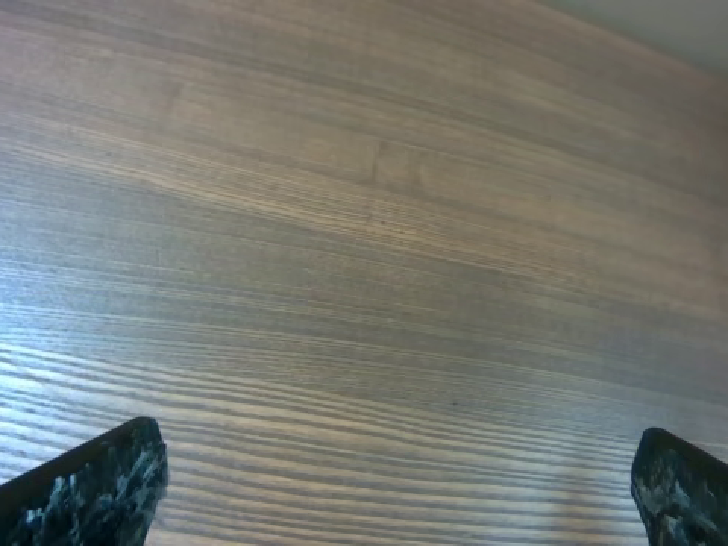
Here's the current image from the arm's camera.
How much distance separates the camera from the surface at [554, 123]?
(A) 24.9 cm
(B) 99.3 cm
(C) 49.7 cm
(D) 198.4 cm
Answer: (C)
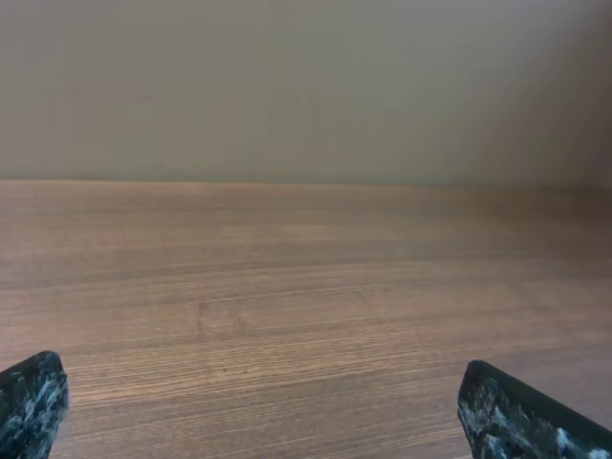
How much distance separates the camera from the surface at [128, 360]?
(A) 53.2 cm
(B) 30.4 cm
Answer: (B)
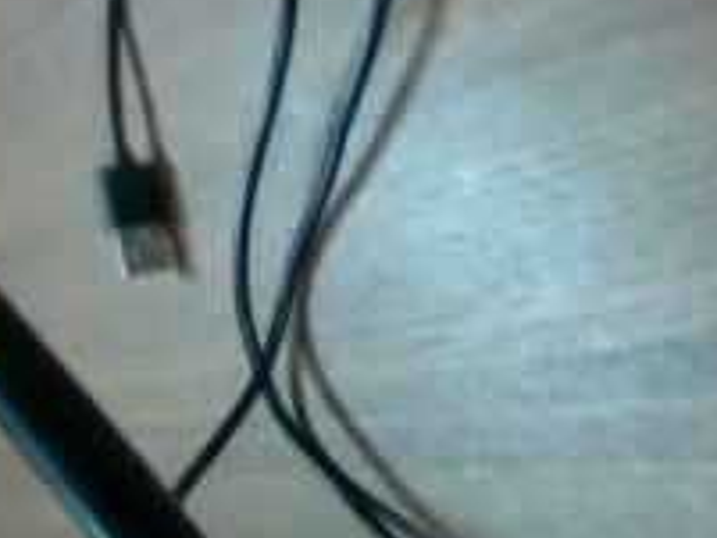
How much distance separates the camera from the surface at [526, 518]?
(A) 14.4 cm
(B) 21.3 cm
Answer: (B)
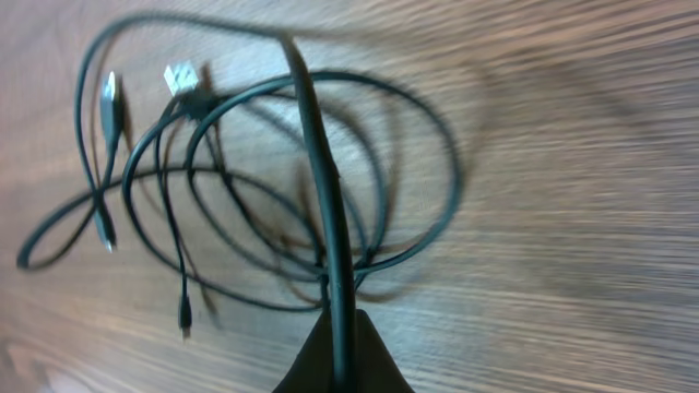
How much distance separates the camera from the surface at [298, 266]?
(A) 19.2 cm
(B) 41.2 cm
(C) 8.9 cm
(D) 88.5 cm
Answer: (A)
